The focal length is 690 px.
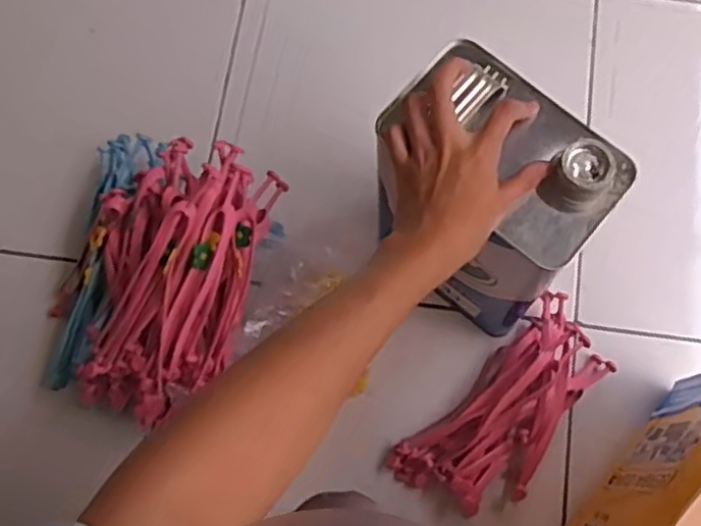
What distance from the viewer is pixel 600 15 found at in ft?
2.52

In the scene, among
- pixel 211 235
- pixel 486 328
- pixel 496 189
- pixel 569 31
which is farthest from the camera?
pixel 569 31

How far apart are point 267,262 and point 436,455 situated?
24.5 cm

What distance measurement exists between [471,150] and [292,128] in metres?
0.34

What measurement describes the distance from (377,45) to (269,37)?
0.12 m

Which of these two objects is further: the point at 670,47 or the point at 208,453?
the point at 670,47

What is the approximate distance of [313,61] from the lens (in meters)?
0.78

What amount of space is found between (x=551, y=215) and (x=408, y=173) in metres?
0.10

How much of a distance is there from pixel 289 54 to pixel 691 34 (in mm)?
460

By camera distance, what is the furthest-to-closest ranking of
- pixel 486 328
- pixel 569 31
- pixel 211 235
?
pixel 569 31 → pixel 486 328 → pixel 211 235

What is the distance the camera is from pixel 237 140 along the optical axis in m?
0.75

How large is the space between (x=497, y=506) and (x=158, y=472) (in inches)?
16.43

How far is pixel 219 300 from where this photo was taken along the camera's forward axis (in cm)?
59.5

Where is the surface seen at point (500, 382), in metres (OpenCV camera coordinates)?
(0.138, 0.110, 0.618)

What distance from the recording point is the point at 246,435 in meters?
0.31

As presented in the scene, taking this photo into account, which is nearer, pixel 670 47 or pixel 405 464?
pixel 405 464

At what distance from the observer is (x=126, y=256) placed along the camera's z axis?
60.8 cm

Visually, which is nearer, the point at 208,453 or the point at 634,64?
the point at 208,453

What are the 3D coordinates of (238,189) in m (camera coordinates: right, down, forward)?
(-0.091, -0.061, 0.585)

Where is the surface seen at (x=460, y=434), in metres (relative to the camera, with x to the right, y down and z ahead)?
(0.101, 0.158, 0.624)

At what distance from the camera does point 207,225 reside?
57.4 cm

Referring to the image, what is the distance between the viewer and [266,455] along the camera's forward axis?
32.1 cm

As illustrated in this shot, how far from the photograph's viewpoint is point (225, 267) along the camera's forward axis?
591 mm
